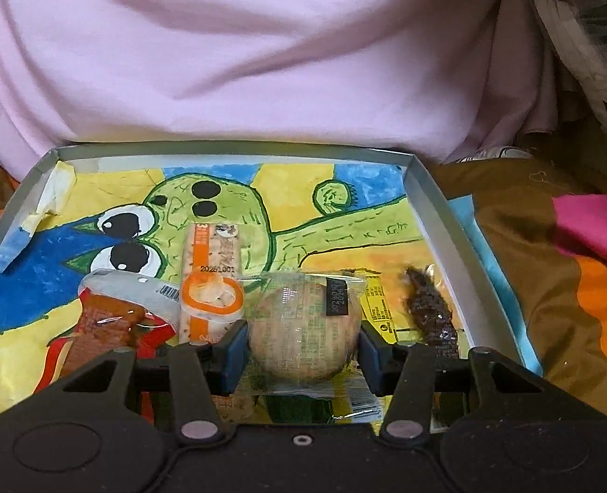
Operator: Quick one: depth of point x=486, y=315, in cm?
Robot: Approx. 20.6 centimetres.
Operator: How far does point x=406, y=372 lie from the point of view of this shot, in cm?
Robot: Approx. 8.3 centimetres.
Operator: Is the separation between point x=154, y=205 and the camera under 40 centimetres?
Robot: Yep.
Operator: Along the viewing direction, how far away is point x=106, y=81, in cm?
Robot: Approx. 23.8 centimetres.
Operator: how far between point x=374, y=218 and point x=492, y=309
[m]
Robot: Approx. 0.126 metres.
